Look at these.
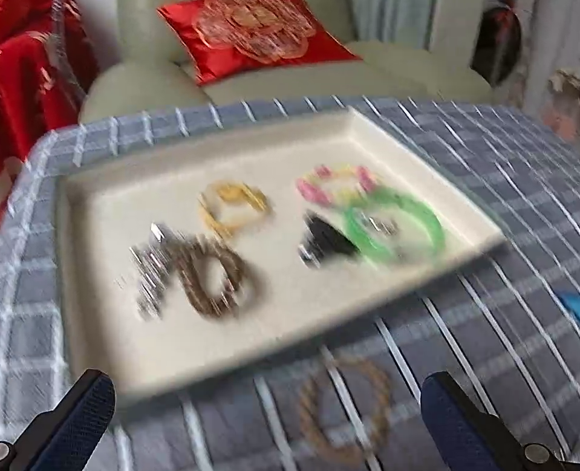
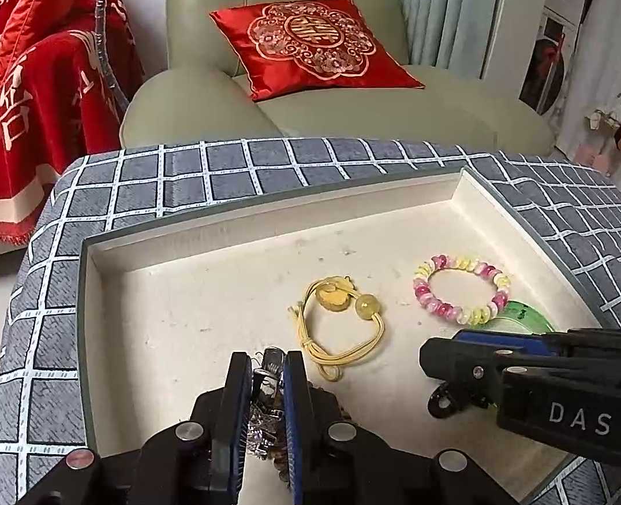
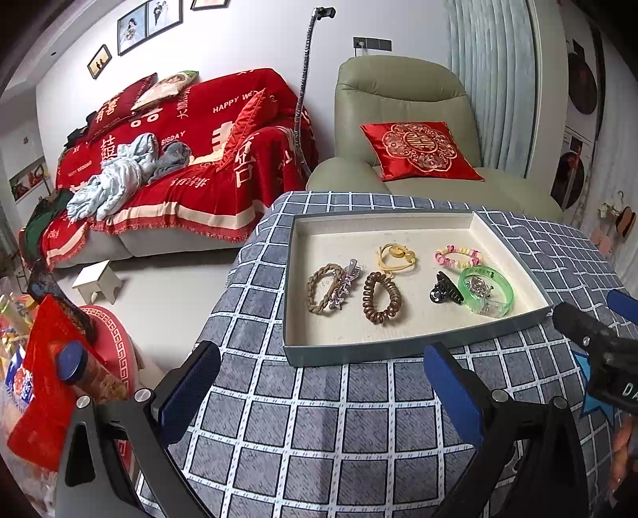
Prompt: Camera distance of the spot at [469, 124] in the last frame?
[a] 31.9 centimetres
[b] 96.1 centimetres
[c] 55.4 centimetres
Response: b

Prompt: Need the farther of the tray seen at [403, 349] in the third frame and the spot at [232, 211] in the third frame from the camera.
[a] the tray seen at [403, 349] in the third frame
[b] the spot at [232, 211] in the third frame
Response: b

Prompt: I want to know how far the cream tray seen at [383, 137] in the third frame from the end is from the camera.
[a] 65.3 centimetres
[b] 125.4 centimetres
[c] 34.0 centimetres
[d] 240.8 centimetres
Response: c

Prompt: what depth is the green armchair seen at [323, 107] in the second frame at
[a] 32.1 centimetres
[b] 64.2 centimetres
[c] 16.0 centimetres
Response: b

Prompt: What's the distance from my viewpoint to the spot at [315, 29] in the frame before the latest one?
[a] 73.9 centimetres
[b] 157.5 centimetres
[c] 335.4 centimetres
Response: a

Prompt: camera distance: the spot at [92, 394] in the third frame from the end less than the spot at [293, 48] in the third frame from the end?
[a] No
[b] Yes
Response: b

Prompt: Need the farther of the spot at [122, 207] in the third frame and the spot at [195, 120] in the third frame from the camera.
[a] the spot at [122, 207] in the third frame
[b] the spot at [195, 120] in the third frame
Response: b

